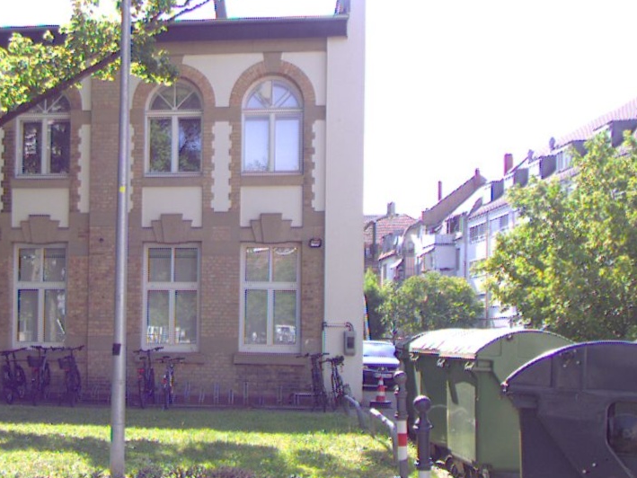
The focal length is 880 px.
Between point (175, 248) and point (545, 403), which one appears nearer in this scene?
point (545, 403)

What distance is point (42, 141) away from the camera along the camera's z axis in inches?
754

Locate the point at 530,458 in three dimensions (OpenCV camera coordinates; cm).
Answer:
(102, 105, 460)

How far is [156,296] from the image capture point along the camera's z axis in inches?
762

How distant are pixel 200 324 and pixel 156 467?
11001 millimetres

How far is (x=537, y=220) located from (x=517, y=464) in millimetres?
30694

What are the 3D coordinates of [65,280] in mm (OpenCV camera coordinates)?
(-5447, 829, 18507)

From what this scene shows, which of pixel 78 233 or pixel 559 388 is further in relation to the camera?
pixel 78 233

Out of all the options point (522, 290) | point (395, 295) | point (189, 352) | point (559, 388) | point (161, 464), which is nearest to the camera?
point (559, 388)

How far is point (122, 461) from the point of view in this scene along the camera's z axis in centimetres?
776

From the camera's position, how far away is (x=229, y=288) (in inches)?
737

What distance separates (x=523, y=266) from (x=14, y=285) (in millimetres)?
20194

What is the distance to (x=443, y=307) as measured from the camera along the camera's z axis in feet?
274

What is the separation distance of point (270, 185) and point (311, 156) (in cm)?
101

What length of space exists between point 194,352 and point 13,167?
5657 millimetres

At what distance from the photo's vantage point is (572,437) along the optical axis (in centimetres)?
449

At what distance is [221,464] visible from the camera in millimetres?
7949

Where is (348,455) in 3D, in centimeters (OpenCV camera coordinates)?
(29, 211, 906)

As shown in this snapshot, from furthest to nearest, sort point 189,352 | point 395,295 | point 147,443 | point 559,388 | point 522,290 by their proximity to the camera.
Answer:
1. point 395,295
2. point 522,290
3. point 189,352
4. point 147,443
5. point 559,388

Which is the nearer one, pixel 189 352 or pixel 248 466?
pixel 248 466

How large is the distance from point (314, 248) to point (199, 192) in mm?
2661

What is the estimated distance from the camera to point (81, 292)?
60.7 feet

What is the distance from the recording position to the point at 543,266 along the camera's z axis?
3239 centimetres
